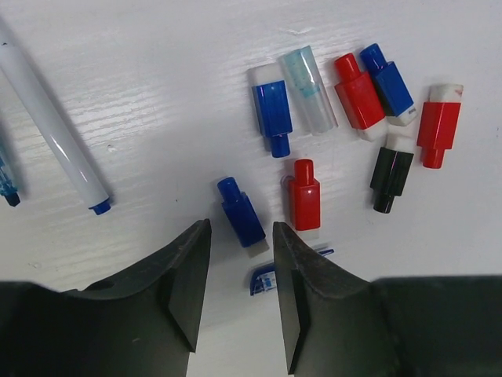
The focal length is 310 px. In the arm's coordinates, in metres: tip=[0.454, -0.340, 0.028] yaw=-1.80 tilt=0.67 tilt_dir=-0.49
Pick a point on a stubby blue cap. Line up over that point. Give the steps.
Stubby blue cap: at (238, 207)
Where the gripper would land: (241, 226)
Gap right in the image ≈ -0.001 m
Gap up in the image ≈ 0.010 m
Image right, in the arm's axes = (cos(yaw), sin(yaw)) = (cos(-1.80), sin(-1.80)) = (-0.227, -0.974)
Image up, in the arm's axes = (-sin(yaw), cos(yaw)) = (0.974, -0.227)
Move = gap right × image right + gap up × image up = -0.001 × (-0.227, -0.974) + 0.010 × (0.974, -0.227) = (0.010, -0.001) m
New position = tip + move = (0.454, -0.340) + (0.010, -0.001) = (0.464, -0.341) m
Length of the move = √(0.010² + (-0.001)²) = 0.010 m
Lined up already (within 0.02 m)? 0.010 < 0.02, so yes
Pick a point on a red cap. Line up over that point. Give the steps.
Red cap: at (303, 186)
Where the gripper would land: (241, 226)
Gap right in the image ≈ 0.029 m
Gap up in the image ≈ 0.019 m
Image right, in the arm's axes = (cos(yaw), sin(yaw)) = (cos(-1.80), sin(-1.80)) = (-0.227, -0.974)
Image up, in the arm's axes = (-sin(yaw), cos(yaw)) = (0.974, -0.227)
Move = gap right × image right + gap up × image up = 0.029 × (-0.227, -0.974) + 0.019 × (0.974, -0.227) = (0.012, -0.033) m
New position = tip + move = (0.454, -0.340) + (0.012, -0.033) = (0.466, -0.373) m
Length of the move = √(0.012² + (-0.033)²) = 0.035 m
Lined up already (within 0.02 m)? 0.035 ≥ 0.02, so no
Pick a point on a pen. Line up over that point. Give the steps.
Pen: at (14, 66)
Where the gripper would land: (241, 226)
Gap right in the image ≈ -0.086 m
Gap up in the image ≈ 0.071 m
Image right, in the arm's axes = (cos(yaw), sin(yaw)) = (cos(-1.80), sin(-1.80)) = (-0.227, -0.974)
Image up, in the arm's axes = (-sin(yaw), cos(yaw)) = (0.974, -0.227)
Move = gap right × image right + gap up × image up = -0.086 × (-0.227, -0.974) + 0.071 × (0.974, -0.227) = (0.089, 0.068) m
New position = tip + move = (0.454, -0.340) + (0.089, 0.068) = (0.543, -0.272) m
Length of the move = √(0.089² + 0.068²) = 0.112 m
Lined up already (within 0.02 m)? 0.112 ≥ 0.02, so no
